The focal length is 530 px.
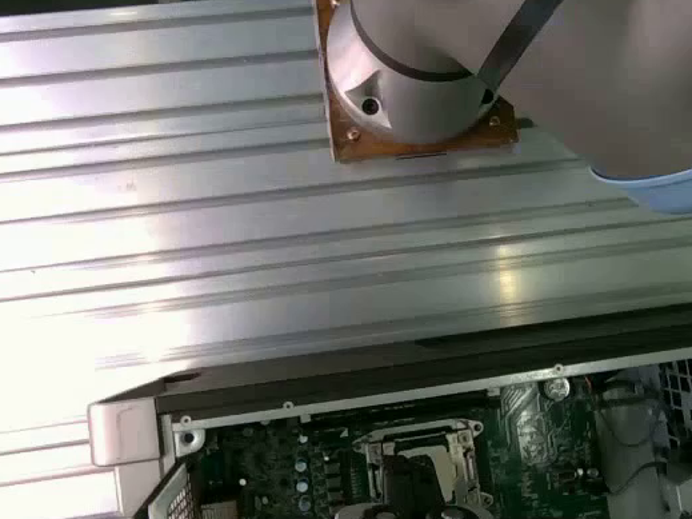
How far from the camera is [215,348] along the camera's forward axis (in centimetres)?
45.8

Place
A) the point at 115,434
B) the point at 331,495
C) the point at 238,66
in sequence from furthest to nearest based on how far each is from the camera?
1. the point at 238,66
2. the point at 331,495
3. the point at 115,434

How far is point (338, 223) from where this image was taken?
47.8 cm

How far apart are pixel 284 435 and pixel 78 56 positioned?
15.61 inches

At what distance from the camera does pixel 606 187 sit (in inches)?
19.02

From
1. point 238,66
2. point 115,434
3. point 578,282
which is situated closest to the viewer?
point 115,434

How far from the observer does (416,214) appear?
0.480 m

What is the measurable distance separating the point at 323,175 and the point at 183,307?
170mm

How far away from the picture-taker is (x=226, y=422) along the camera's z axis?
262 mm

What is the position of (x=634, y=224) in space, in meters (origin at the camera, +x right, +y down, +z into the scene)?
(0.267, -0.032, 0.476)

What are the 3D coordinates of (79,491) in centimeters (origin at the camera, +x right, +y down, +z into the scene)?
(-21.9, 19.1, 43.8)

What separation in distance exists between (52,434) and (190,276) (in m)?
0.172

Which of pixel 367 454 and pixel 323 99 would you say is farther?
pixel 323 99

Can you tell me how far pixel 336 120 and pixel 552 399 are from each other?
290mm

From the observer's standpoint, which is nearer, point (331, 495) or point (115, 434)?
point (115, 434)

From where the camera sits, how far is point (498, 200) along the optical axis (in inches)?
18.98

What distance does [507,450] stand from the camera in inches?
16.49

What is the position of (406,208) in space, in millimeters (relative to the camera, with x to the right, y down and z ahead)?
(55, -46, 481)

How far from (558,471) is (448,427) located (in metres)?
0.099

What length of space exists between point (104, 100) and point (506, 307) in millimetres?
413

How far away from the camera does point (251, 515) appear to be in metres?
0.391

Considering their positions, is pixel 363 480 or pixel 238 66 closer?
pixel 363 480

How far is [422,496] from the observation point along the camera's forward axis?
12.3 cm
